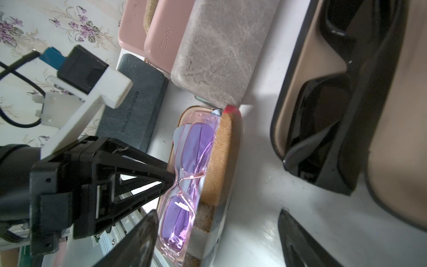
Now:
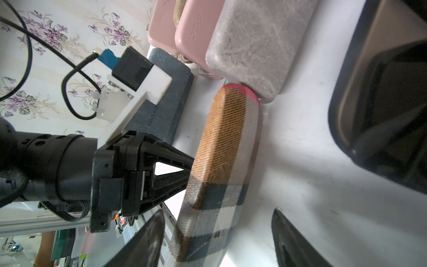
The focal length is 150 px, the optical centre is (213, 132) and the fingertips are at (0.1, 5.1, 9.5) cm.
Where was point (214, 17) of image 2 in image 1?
[182, 31]
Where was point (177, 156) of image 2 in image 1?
[141, 165]
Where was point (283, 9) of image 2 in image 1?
[239, 34]
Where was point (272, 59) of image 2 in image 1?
[232, 76]
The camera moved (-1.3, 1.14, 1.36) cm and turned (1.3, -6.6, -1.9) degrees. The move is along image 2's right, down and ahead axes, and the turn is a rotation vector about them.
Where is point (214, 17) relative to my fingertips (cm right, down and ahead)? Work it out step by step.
In image 1: (182, 31)
Lens distortion: small, but non-square pixels can throw off triangulation
Depth ~ 16.5 cm
Right of the camera ~ 0.1 cm
Down from the camera ~ -11.8 cm
From the fingertips = (right, down, depth) - fingertips = (0.1, -11.8, 16.5) - (0.1, 5.1, 9.5) = (0.0, -16.9, 7.0) cm
Is that point where the fingertips would close? no
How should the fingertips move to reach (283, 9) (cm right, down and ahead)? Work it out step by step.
In image 1: (239, 34)
Lens distortion: small
Corrected for the turn = (239, 34) rotated by (-1.3, 6.6, 1.9) degrees = (260, 37)
Parallax in y = 37 - 9 = 28 px
Pixels from centre = 37 - 132 = -95 px
Depth = (focal length * move down - pixels from centre * move ahead) / parallax = (150 * 1.14 - (-95) * 1.36) / 28 = (171 - (-129.2)) / 28 = 300.2 / 28 = 10.7 cm
Right of the camera ~ 5.0 cm
Down from the camera ~ -8.2 cm
From the fingertips = (right, down, depth) - fingertips = (5.0, -8.2, 10.7) - (0.1, 5.1, 9.5) = (4.9, -13.3, 1.2) cm
Is that point where the fingertips would close? no
